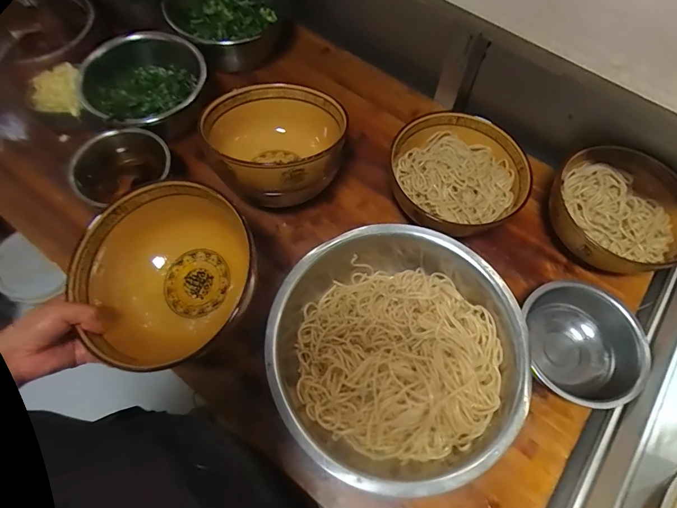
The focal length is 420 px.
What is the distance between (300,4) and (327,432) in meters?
0.883

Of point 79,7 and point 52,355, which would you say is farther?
point 79,7

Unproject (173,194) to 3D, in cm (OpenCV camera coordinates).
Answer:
(-18.4, -6.6, 46.7)

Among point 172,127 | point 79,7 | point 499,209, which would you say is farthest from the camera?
point 79,7

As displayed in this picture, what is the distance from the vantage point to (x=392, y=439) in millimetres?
505

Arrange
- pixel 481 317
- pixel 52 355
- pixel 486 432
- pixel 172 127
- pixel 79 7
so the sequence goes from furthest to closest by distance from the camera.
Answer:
pixel 79 7 > pixel 172 127 > pixel 481 317 > pixel 486 432 > pixel 52 355

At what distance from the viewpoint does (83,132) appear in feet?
2.260

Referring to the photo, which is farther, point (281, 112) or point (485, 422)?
point (281, 112)

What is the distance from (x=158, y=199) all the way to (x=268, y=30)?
466mm

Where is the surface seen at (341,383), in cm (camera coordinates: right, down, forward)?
(0.3, 15.4, 49.8)

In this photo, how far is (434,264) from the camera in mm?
604

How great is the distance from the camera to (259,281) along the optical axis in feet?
2.005

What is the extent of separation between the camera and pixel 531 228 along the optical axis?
67.3 cm

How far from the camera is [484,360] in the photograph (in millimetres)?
511

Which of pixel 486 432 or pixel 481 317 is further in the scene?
pixel 481 317

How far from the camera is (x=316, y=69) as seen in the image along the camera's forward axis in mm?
849

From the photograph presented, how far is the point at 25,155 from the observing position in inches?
26.49

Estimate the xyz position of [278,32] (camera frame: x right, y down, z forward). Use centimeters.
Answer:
(-11.2, -41.4, 78.2)

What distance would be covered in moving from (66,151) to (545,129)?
0.826m

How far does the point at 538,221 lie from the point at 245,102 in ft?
1.620

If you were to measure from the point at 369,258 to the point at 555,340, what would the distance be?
28.4cm

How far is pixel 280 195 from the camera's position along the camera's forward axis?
0.564 m

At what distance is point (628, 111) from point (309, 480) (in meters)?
0.740
